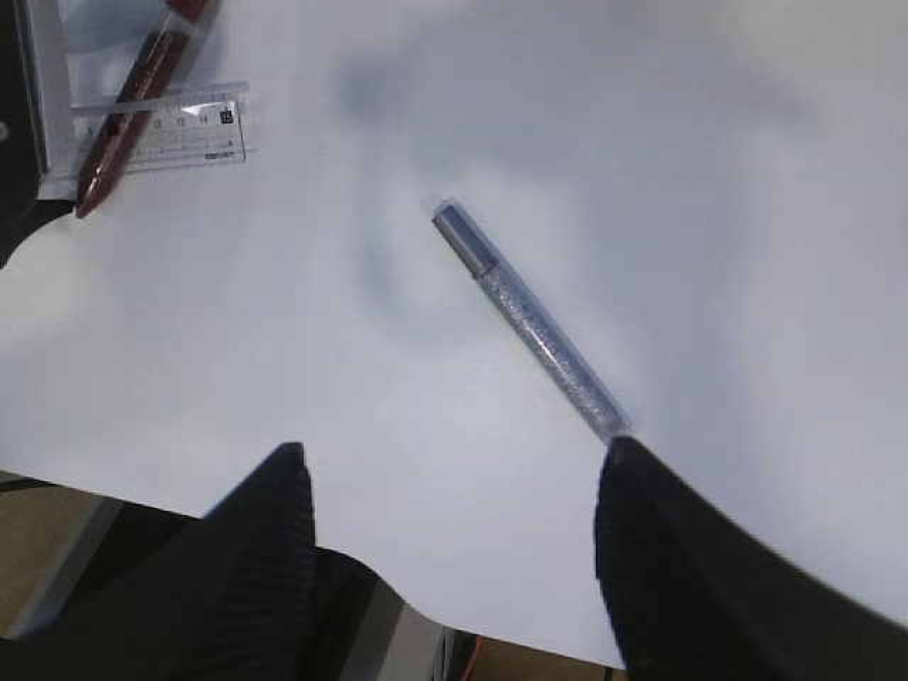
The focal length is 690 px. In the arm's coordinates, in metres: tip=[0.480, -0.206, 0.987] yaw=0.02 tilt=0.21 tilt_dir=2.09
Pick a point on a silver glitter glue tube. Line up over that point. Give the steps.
Silver glitter glue tube: at (502, 284)
Where the gripper would land: (484, 271)
Gap right in the image ≈ 0.008 m
Gap up in the image ≈ -0.005 m
Image right, in the arm's axes = (cos(yaw), sin(yaw)) = (cos(0.02), sin(0.02)) = (1.000, 0.020)
Image up, in the arm's axes = (-sin(yaw), cos(yaw)) = (-0.020, 1.000)
Move = gap right × image right + gap up × image up = 0.008 × (1.000, 0.020) + (-0.005) × (-0.020, 1.000) = (0.008, -0.005) m
Goal = tip + move = (0.480, -0.206) + (0.008, -0.005) = (0.488, -0.211) m
Distance to move = √(0.008² + (-0.005)²) = 0.009 m
Already lined up (within 0.02 m)? 0.009 < 0.02, so yes
